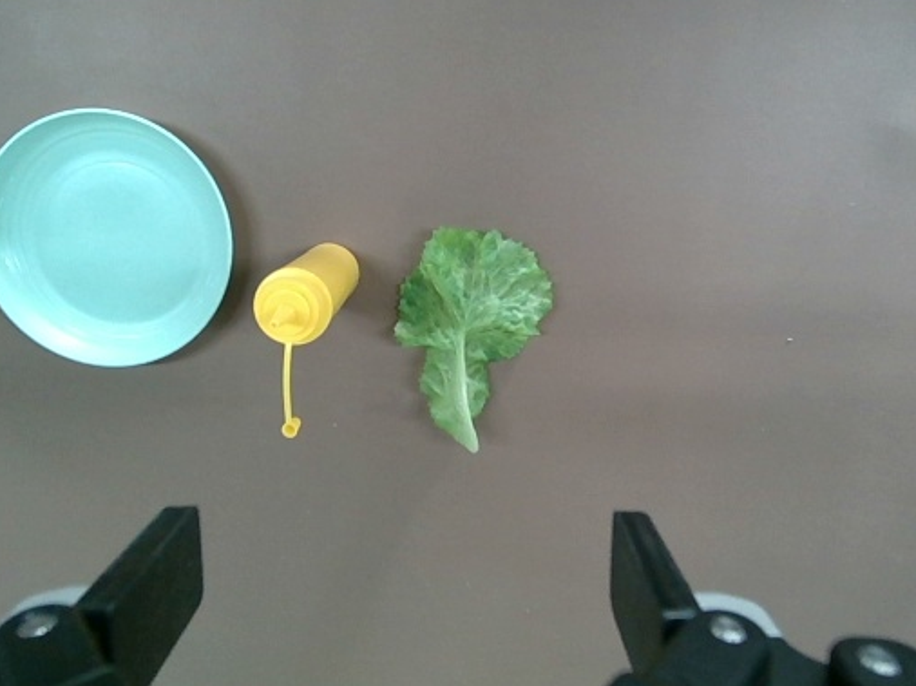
Input: need to line the fingers up with the yellow squeeze bottle located at (299, 297), which way, left or right? Answer in a sentence.
Output: In this image, the yellow squeeze bottle located at (299, 297) sits on the gripper's left.
Input: Determine how far the end effector tips are from the green lettuce leaf located at (477, 297). Answer in a sentence.
Output: Distance from the claw tips to the green lettuce leaf located at (477, 297) is estimated at 38.4 cm.
Input: How much approach distance remains between the fingertips and the yellow squeeze bottle located at (299, 297)? Answer in a sentence.
Output: Along the gripper's pointing direction, the yellow squeeze bottle located at (299, 297) lies ahead of the fingertips by 25.4 cm.
Input: Up or down, and how much, to bring the fingers in line with the yellow squeeze bottle located at (299, 297) in the wrist camera picture? Answer in a sentence.
Output: In the wrist view, the vertical jog that puts the tool tip in line with the yellow squeeze bottle located at (299, 297) is 1.6 cm up.
